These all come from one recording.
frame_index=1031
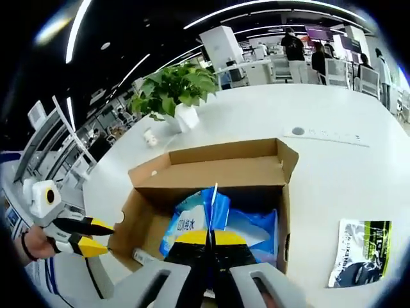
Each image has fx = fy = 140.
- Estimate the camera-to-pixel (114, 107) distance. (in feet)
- 14.2 feet
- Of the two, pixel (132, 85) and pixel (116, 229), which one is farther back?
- pixel (132, 85)
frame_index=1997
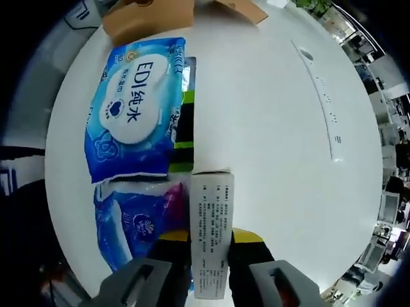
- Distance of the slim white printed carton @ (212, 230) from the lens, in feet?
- 0.3 feet
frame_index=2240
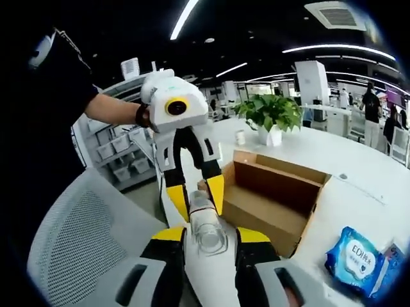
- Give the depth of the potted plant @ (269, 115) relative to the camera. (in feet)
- 2.0 feet
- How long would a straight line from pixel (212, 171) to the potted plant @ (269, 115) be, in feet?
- 1.9 feet
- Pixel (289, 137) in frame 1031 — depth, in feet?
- 1.1 feet
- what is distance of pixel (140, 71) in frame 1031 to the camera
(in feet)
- 13.6 feet
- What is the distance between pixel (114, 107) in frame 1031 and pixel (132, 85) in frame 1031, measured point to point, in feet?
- 4.1 feet
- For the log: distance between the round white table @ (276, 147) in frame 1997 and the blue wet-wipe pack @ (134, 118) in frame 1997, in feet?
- 0.5 feet
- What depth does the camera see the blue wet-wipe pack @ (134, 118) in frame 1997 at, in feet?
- 0.3 feet
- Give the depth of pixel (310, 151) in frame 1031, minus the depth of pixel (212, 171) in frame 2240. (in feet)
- 0.3 feet
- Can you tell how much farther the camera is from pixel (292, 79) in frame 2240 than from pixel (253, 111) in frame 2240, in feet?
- 11.4 feet
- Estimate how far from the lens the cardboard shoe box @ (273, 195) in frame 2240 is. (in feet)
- 1.2 feet
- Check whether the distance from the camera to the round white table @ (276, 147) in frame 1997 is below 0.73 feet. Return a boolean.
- true
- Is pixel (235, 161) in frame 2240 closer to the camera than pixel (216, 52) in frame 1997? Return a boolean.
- false
